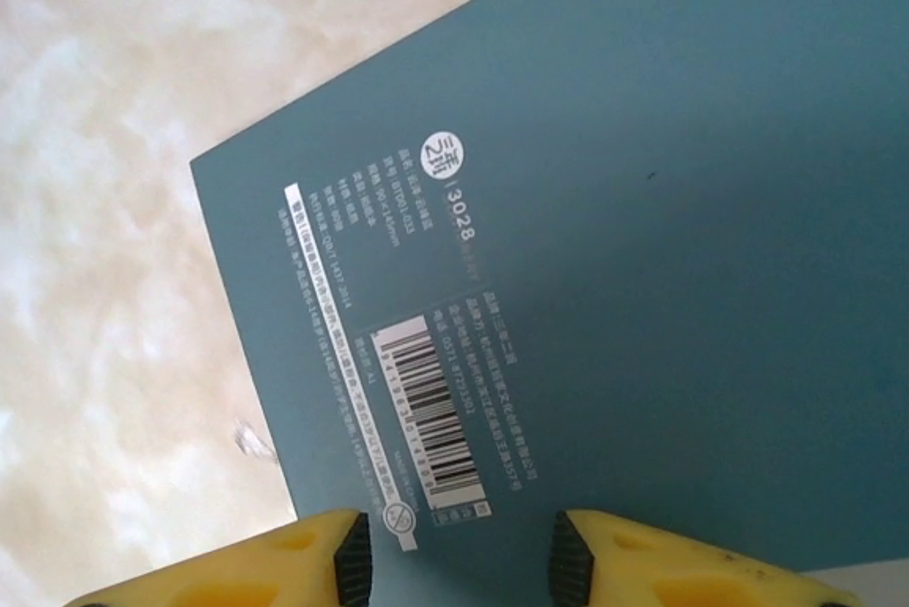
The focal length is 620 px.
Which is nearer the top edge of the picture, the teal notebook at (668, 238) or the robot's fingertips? the teal notebook at (668, 238)
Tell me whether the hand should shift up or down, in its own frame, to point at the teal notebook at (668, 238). up
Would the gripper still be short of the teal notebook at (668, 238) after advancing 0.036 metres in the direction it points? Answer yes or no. no
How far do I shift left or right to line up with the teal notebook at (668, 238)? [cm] 2.9 centimetres to the right
